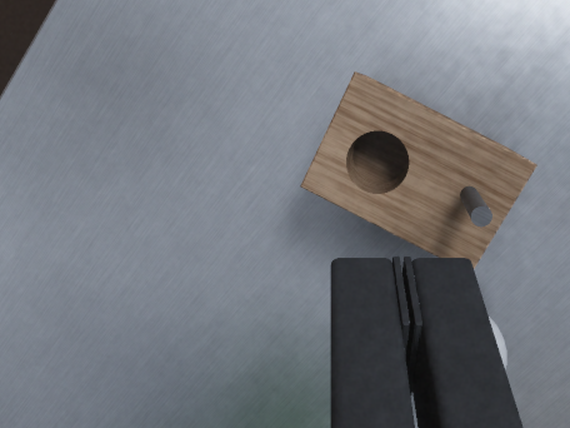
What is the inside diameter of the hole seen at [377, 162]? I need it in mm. ~20mm.
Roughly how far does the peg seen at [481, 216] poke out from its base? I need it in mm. ~31mm.
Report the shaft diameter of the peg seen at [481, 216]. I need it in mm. ~5mm.
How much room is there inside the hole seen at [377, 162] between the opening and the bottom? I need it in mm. ~23mm.
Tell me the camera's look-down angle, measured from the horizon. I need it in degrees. ~72 deg.
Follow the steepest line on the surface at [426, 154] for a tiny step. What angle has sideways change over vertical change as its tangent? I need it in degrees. ~90 deg.
